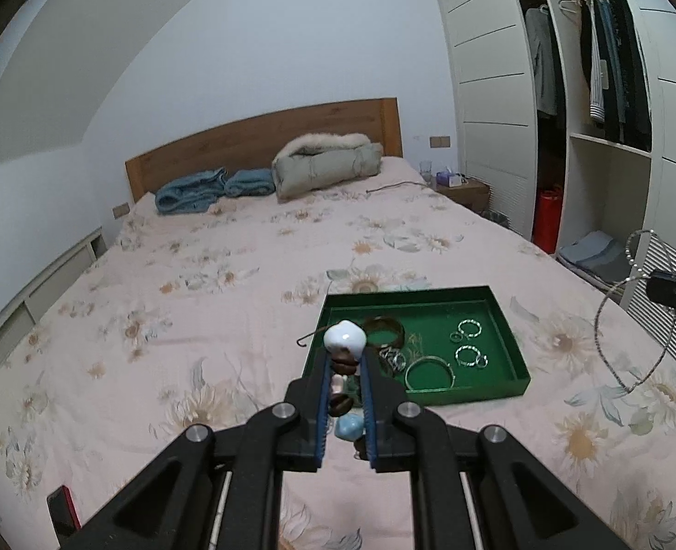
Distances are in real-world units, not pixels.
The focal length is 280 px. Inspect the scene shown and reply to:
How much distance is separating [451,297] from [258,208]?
1.05m

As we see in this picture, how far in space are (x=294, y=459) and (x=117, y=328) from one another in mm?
749

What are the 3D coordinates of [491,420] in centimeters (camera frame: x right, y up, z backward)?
(18.3, -17.5, -27.1)

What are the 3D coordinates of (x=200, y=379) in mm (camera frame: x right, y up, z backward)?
(-224, -167, -397)

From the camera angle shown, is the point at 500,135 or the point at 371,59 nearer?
the point at 500,135

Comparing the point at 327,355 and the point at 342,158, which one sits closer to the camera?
the point at 327,355

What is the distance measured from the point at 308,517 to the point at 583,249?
5.424 ft

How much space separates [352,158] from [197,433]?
135.8cm

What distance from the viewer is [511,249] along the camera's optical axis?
0.63m

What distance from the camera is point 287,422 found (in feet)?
0.24

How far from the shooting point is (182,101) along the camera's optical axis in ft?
4.54

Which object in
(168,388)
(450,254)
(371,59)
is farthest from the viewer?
(371,59)

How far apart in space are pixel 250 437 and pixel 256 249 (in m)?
0.82

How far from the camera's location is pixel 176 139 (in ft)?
4.89

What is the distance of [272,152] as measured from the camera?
5.295ft

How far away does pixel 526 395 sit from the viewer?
28.5 centimetres

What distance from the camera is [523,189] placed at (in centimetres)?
128.0

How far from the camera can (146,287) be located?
0.74 m

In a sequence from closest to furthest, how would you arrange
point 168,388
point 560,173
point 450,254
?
point 168,388 → point 450,254 → point 560,173

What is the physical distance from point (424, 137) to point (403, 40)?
2.439 feet

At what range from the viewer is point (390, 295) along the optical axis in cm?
49.8

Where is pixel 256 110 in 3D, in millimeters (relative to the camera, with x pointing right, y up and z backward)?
(-517, 1028, -1513)

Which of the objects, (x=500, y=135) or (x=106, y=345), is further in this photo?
(x=500, y=135)
